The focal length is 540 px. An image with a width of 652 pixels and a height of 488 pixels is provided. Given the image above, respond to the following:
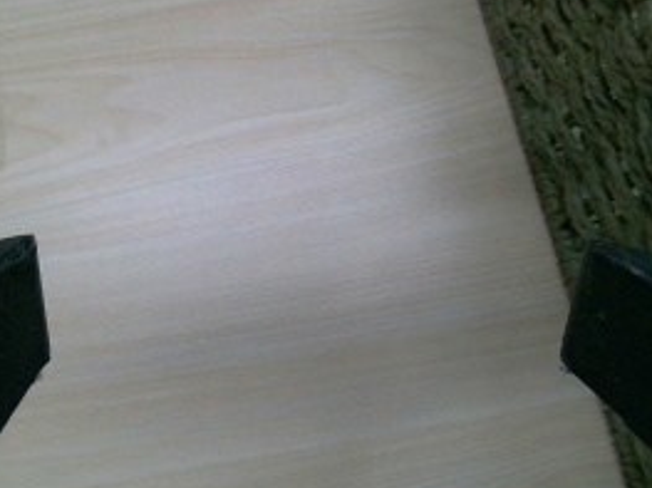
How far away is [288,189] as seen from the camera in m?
0.206

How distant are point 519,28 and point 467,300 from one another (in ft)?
0.336

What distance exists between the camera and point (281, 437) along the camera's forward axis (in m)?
0.177

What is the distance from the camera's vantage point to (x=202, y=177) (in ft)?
0.672

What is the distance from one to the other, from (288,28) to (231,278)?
112 mm

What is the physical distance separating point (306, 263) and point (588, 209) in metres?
0.094

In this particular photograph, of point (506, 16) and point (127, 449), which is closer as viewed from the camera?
point (127, 449)

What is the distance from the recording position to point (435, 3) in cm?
23.8

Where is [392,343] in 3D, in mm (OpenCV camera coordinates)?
(23, 35, 190)

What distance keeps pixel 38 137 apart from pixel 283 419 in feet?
0.480

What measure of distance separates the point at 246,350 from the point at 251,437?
0.095ft

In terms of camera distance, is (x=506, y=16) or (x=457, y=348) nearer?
(x=457, y=348)

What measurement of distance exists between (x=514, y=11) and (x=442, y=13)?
35mm

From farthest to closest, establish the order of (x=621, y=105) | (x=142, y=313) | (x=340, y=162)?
(x=340, y=162)
(x=142, y=313)
(x=621, y=105)

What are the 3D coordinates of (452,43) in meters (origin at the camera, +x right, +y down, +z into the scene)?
(0.051, -0.083, 0.232)

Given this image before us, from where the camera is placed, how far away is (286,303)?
192 millimetres

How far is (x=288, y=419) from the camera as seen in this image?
0.587 ft

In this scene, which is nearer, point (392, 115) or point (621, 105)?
point (621, 105)

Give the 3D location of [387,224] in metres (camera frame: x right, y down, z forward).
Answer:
(0.022, -0.007, 0.204)

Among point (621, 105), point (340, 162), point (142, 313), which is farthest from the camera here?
point (340, 162)

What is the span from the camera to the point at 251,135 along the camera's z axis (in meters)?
0.212

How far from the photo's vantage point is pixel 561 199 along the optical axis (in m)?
0.195

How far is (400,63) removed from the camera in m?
0.227
